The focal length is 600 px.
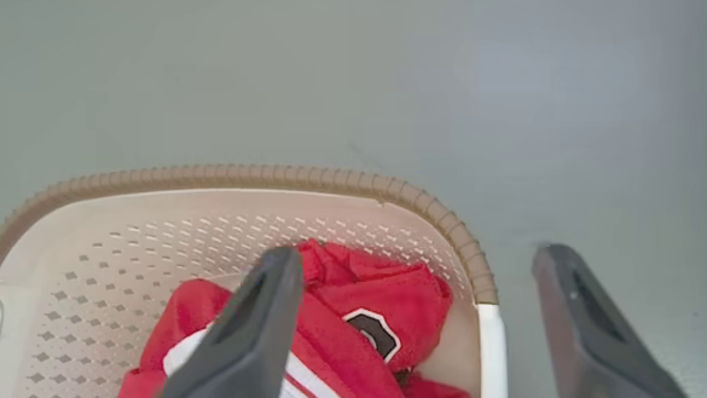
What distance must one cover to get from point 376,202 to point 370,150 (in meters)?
0.163

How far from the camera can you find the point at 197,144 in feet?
1.597

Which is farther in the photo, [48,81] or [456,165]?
[48,81]

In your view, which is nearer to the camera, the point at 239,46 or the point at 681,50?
the point at 681,50

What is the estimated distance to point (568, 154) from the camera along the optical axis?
0.380 meters

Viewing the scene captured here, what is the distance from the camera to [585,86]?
1.281 feet

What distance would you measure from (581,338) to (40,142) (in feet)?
1.863

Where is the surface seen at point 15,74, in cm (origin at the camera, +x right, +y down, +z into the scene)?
(-32.5, -12.0, 59.1)

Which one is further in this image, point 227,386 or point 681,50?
point 681,50

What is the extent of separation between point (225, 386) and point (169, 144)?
44.4 cm

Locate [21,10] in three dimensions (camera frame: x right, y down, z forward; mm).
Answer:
(-334, -190, 618)

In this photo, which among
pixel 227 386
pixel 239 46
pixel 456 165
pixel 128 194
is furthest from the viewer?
pixel 239 46

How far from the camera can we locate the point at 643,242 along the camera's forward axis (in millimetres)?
347

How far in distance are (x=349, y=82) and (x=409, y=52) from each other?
5.0 centimetres

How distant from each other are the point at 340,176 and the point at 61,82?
1.334ft

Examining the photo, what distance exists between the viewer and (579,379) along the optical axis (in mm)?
81

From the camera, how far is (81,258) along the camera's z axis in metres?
0.355

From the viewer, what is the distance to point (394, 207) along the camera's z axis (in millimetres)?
268

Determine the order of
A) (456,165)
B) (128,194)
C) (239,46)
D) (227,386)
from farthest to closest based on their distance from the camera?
1. (239,46)
2. (456,165)
3. (128,194)
4. (227,386)

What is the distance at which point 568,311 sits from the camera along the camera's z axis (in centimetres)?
8.7

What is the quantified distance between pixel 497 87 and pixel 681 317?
0.191 metres

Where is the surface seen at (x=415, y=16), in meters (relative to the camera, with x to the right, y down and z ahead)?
(0.048, -0.139, 0.455)

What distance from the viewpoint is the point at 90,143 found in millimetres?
528
